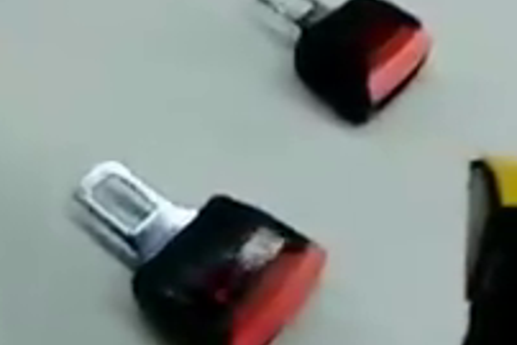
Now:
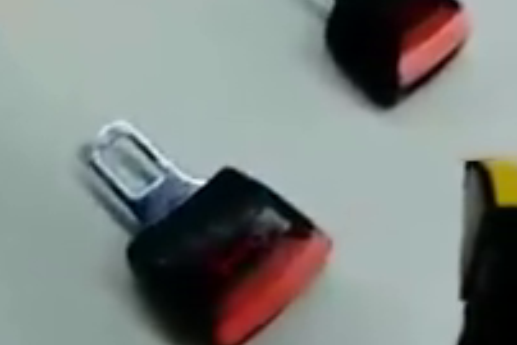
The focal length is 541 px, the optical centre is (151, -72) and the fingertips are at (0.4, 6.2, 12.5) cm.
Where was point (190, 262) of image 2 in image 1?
[193, 287]
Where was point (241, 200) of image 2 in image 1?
[236, 224]
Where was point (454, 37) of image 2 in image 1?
[416, 53]
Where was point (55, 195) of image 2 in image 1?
[49, 237]
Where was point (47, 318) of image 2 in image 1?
out of view
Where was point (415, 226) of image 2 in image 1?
[402, 236]
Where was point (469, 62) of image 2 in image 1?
[433, 76]
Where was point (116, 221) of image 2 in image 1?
[115, 256]
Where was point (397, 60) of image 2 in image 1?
[366, 79]
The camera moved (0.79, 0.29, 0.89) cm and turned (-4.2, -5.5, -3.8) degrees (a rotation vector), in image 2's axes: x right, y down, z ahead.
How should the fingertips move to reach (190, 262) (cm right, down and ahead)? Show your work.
In image 1: (193, 287)
Lens distortion: too large to triangulate
Estimated depth: about 12.8 cm
Right of the camera: about 1.1 cm
Down from the camera: about 9.2 cm
Offset = (right, down, depth) - fingertips = (1.1, 9.2, 12.8) - (0.4, 6.2, 12.5) = (0.7, 3.0, 0.3) cm
Would the fingertips close on that exact spot? no
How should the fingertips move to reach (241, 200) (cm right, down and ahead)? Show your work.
In image 1: (236, 224)
Lens distortion: too large to triangulate
Estimated depth: about 14.2 cm
Right of the camera: about 2.6 cm
Down from the camera: about 8.0 cm
Offset = (right, down, depth) - fingertips = (2.6, 8.0, 14.2) - (0.4, 6.2, 12.5) = (2.2, 1.8, 1.7) cm
Would the fingertips close on that exact spot? no
